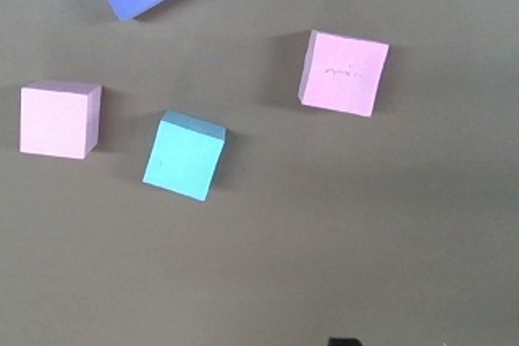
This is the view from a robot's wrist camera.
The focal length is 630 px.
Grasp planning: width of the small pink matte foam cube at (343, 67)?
0.064 m
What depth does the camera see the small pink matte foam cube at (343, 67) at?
0.533 m
